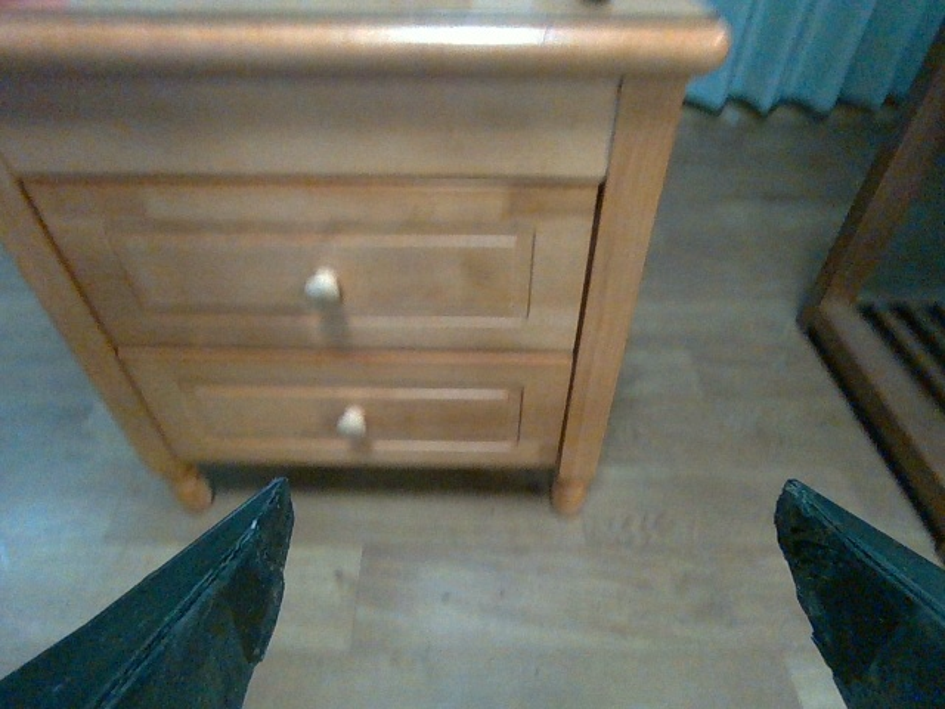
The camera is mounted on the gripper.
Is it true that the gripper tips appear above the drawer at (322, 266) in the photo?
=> No.
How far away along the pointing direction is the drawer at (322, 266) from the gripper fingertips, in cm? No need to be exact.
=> Around 32 centimetres forward.
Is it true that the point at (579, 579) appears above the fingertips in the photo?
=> No.
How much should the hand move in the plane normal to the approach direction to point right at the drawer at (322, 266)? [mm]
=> You'd move 116 millimetres left and 81 millimetres down.
